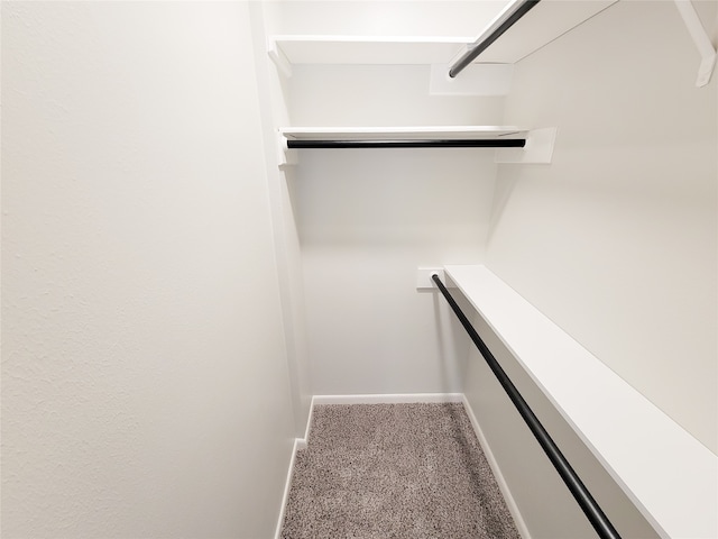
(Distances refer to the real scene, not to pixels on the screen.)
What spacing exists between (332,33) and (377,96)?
1.07 feet

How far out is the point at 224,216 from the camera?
77 centimetres

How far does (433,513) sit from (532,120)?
5.91ft

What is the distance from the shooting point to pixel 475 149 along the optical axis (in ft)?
4.75

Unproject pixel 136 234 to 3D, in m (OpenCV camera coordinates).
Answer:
(-0.37, -0.06, 0.47)

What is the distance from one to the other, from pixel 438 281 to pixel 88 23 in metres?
1.51

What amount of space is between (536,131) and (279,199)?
1044 mm

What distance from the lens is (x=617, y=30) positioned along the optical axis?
2.50 ft

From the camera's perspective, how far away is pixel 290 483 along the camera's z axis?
146 centimetres

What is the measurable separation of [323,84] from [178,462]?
1504 millimetres

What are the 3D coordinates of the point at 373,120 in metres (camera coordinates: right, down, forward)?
(0.07, -0.74, 1.42)

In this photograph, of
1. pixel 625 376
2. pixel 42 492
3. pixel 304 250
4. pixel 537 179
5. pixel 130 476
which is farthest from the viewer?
pixel 304 250

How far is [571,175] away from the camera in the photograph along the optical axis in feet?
3.10

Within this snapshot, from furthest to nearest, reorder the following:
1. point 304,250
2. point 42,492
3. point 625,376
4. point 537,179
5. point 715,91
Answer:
point 304,250, point 537,179, point 625,376, point 715,91, point 42,492

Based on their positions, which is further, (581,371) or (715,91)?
(581,371)

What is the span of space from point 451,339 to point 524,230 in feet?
2.87

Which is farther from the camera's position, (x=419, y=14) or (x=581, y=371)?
(x=419, y=14)

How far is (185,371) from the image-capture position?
601mm

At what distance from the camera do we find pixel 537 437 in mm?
730

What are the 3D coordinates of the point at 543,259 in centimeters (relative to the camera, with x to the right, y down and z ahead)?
(71, -4, 110)

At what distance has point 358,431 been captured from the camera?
1.77 m

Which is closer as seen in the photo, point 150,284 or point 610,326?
point 150,284

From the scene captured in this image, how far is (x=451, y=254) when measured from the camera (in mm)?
1636
